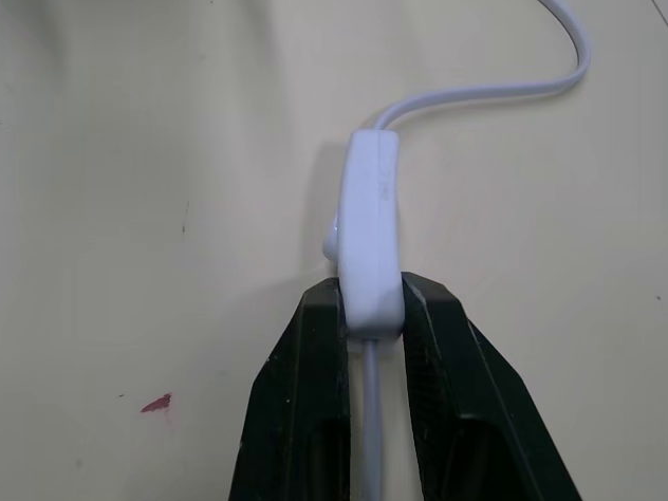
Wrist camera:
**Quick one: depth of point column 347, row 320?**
I'd say 8.3 cm.

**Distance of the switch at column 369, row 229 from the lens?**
It's roughly 9.1 cm from the lens.

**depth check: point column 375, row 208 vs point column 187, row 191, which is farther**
Point column 187, row 191 sits farther back.

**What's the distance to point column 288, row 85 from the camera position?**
Close to 15.4 cm.

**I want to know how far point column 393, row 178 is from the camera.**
It's 9.9 cm away.

